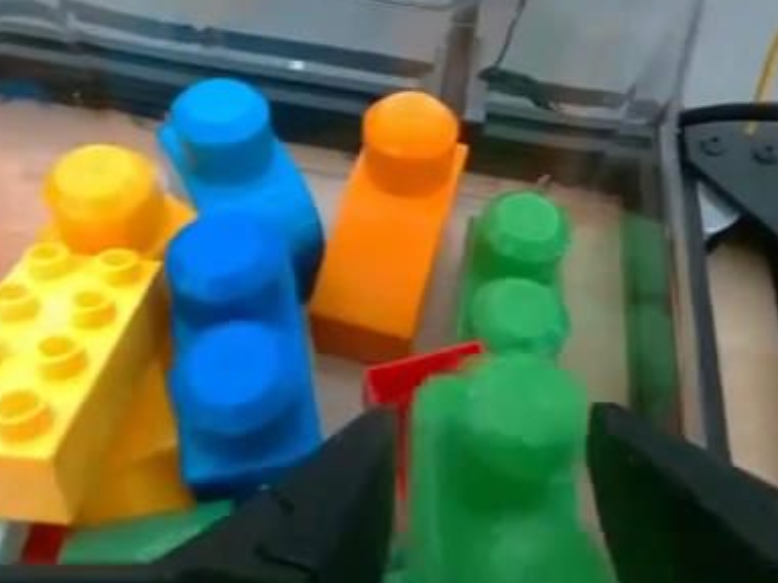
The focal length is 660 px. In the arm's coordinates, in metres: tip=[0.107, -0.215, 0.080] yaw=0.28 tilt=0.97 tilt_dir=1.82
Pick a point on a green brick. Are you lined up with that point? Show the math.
Green brick: pixel (500, 456)
Spot straight below the gripper: (487, 442)
Gap right in the picture ≈ 0.003 m
Gap up in the picture ≈ -0.002 m
Picture right, in the arm's axes = (cos(yaw), sin(yaw)) = (cos(0.28), sin(0.28)) = (0.961, 0.276)
Picture up, in the arm's axes = (-sin(yaw), cos(yaw)) = (-0.276, 0.961)
Move = gap right · picture right + gap up · picture up = 0.003 · (0.961, 0.276) + (-0.002) · (-0.276, 0.961) = (0.003, -0.001) m
Goal = tip + move = (0.107, -0.215) + (0.003, -0.001) = (0.110, -0.216) m
Distance to move = √(0.003² + (-0.001)²) = 0.003 m
Lined up (within 0.02 m)? 0.003 < 0.02, so yes
